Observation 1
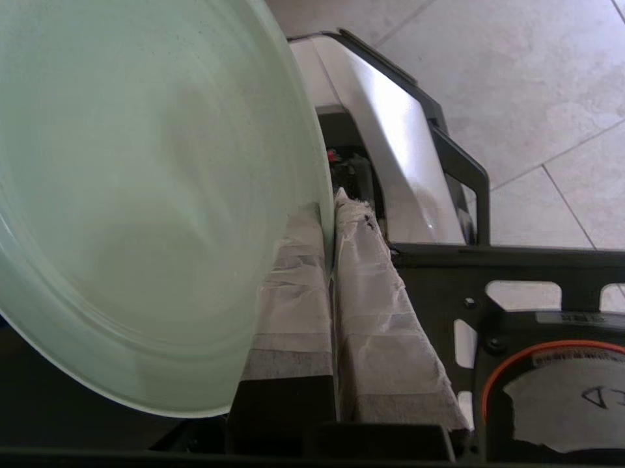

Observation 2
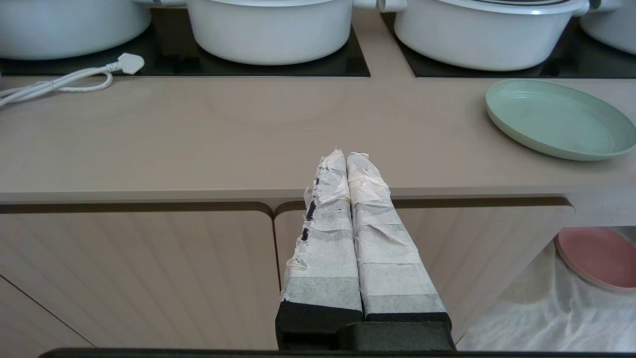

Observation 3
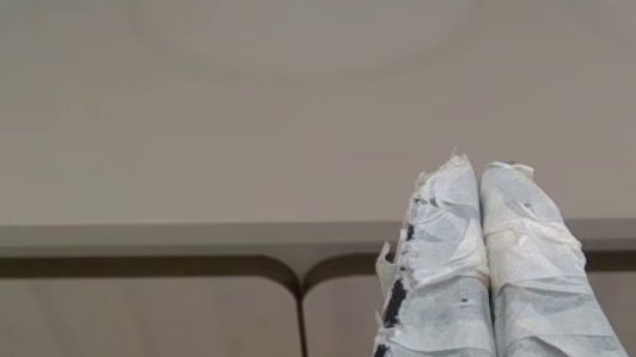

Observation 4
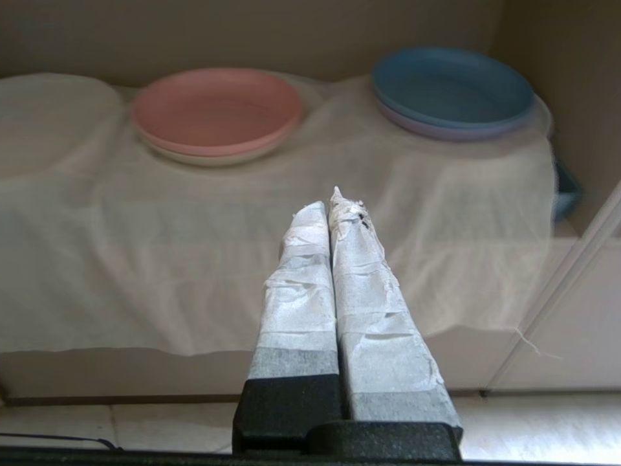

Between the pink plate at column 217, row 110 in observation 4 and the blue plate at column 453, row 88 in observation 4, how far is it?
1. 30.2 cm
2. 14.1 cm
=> 1
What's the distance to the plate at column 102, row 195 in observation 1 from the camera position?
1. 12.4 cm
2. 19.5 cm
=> 2
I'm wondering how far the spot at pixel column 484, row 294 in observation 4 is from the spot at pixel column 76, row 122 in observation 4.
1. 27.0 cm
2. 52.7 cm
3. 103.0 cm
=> 2
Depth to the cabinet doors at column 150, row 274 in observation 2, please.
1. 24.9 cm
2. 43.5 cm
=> 2
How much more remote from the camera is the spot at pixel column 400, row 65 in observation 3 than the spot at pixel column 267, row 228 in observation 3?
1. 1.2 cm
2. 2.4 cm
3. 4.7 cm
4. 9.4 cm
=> 4
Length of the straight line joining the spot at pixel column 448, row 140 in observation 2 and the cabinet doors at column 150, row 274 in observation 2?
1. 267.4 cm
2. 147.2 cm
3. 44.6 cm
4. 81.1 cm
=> 3
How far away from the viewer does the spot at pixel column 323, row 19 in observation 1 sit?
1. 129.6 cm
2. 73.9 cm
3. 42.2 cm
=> 2
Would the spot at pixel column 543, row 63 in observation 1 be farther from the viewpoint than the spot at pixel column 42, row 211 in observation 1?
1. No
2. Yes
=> 2
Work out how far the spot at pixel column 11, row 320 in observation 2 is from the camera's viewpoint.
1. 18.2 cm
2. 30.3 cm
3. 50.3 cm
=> 3
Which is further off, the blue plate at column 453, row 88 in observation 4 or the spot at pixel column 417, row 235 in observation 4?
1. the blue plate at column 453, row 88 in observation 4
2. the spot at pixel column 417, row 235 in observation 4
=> 1
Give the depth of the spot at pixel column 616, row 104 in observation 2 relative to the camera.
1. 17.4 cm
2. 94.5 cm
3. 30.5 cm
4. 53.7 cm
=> 4
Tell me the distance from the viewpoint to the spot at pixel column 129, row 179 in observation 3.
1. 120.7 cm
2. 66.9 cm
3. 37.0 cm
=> 3
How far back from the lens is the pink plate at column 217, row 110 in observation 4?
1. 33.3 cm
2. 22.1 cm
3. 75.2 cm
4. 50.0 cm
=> 4
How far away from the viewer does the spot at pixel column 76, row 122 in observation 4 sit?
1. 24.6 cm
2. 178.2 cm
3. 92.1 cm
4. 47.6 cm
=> 4
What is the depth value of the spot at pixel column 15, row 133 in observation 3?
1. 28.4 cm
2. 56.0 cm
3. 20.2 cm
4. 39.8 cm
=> 4
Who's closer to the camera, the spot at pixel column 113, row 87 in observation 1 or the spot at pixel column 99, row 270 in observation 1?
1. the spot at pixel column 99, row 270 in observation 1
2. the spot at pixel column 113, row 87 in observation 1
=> 2
